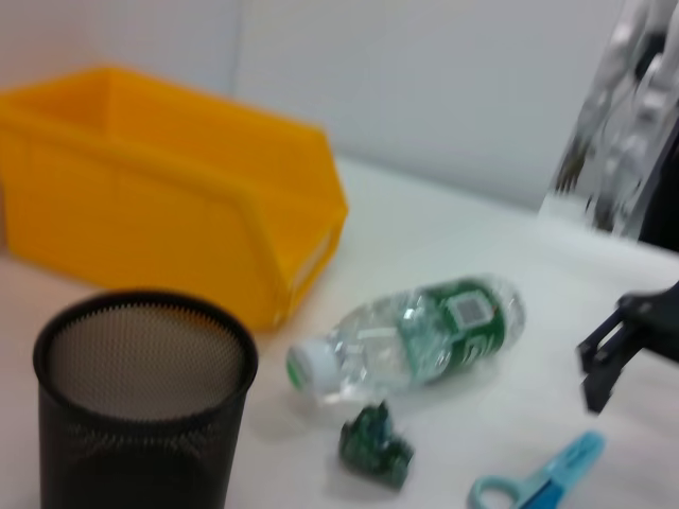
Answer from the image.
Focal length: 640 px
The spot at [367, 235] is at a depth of 61.6 cm.
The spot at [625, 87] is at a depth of 201.1 cm.
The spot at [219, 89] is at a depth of 77.9 cm.
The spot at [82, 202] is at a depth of 41.5 cm.
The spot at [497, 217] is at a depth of 72.0 cm.
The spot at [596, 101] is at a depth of 221.7 cm.
